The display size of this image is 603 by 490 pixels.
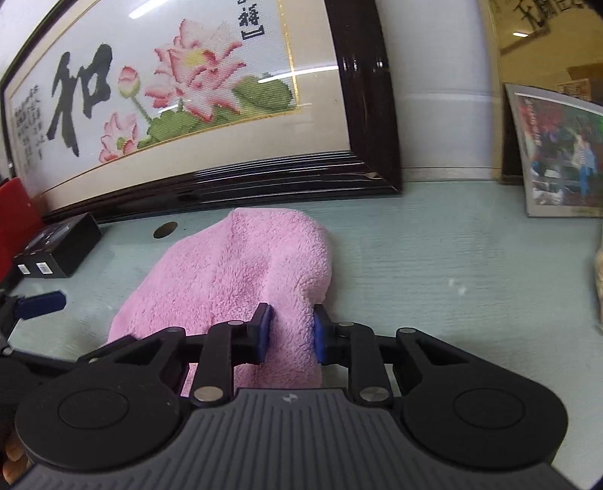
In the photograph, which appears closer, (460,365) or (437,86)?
(460,365)

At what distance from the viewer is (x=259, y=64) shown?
245 millimetres

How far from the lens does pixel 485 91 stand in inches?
9.51

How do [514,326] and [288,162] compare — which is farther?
[288,162]

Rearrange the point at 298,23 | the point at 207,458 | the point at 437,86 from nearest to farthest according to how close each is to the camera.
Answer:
the point at 207,458
the point at 298,23
the point at 437,86

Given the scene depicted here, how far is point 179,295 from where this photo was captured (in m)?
0.18

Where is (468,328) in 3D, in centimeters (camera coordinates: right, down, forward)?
(11.0, 5.1, 14.7)

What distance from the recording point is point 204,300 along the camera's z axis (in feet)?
0.53

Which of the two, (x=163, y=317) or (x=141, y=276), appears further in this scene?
(x=141, y=276)

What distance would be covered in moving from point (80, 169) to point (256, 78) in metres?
0.35

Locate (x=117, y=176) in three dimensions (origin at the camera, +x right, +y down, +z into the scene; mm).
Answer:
(-264, -106, 354)

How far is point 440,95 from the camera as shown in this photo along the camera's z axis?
26.6 centimetres

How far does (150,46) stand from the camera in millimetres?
253

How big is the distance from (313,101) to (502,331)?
255mm

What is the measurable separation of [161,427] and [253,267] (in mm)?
134

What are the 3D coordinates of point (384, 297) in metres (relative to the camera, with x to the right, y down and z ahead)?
(0.063, 0.035, 0.185)

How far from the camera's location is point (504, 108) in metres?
0.21

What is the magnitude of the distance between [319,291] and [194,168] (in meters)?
0.24

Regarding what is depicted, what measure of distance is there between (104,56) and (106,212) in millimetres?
253

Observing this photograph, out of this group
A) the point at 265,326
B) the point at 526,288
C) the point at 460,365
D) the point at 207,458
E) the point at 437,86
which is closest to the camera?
the point at 207,458

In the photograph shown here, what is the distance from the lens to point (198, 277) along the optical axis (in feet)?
0.63

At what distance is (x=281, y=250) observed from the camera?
0.18 meters

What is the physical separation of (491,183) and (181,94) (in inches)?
14.90
